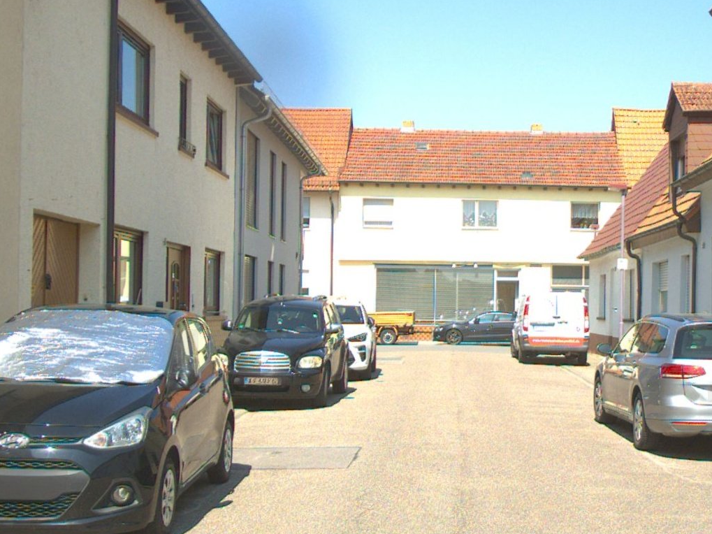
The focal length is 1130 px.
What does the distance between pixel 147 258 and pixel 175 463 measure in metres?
11.0

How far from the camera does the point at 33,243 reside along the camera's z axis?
1352 centimetres

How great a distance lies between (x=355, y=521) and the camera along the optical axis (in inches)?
319

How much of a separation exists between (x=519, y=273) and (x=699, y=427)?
37415 mm

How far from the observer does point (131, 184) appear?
17446 millimetres

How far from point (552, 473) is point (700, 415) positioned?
77.5 inches

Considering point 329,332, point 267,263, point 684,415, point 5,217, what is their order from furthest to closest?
point 267,263 > point 329,332 > point 5,217 > point 684,415

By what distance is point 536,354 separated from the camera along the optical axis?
30.3 meters

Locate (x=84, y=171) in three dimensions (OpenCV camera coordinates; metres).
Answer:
(-3.53, -1.18, 15.28)

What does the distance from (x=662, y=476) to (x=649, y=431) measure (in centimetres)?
147

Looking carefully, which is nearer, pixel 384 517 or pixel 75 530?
pixel 75 530

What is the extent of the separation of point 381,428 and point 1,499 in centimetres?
764

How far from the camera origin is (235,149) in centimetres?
2568

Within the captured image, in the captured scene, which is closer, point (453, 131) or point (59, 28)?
point (59, 28)

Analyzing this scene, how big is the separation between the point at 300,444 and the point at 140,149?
6.82 m

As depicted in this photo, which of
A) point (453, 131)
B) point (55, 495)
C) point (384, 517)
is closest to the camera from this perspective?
point (55, 495)

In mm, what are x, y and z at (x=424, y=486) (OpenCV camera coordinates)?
(579, 1775, 9514)

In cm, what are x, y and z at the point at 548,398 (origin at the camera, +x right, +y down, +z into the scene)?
(330, 215, 1913)

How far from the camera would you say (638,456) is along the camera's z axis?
38.4 ft

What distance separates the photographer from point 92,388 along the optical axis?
7.71 meters

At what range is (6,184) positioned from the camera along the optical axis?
1276 centimetres

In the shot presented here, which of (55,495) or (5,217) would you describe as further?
(5,217)

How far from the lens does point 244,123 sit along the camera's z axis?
26.8 metres
